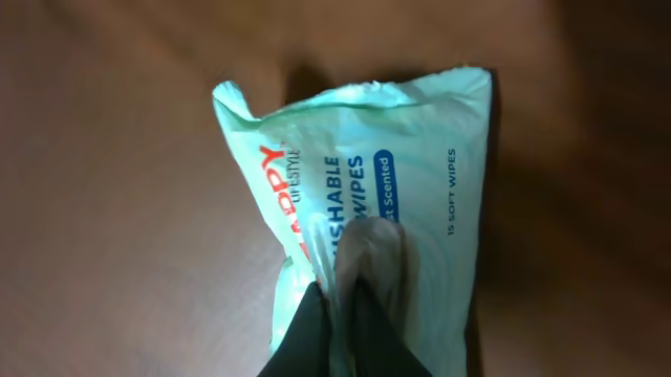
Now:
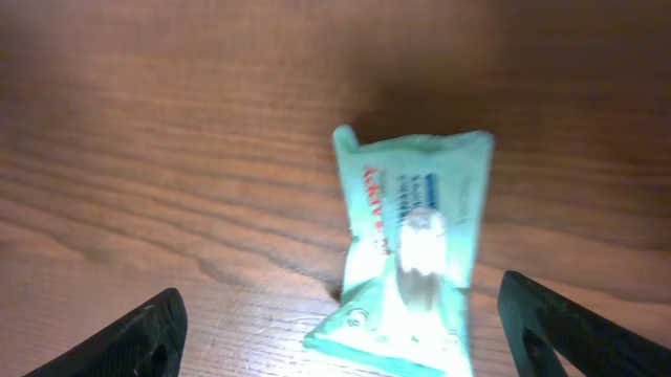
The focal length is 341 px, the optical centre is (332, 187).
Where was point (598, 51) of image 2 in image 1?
out of view
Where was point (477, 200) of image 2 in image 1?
moved
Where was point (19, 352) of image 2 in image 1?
[74, 201]
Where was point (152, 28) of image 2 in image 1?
out of view
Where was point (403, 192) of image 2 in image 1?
moved
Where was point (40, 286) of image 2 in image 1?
[122, 118]
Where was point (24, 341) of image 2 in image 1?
[83, 190]
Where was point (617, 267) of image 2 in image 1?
out of view
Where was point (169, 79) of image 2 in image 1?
out of view
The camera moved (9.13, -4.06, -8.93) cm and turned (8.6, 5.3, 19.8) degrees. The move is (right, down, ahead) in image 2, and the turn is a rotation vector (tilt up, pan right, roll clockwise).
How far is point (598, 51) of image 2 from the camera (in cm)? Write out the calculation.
Match in image 1: out of view, so can't triangulate
Depth by eye ≈ 17.2 cm
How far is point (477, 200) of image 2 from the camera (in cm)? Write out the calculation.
Match in image 1: it moved, so can't triangulate
Depth by eye ≈ 15.9 cm
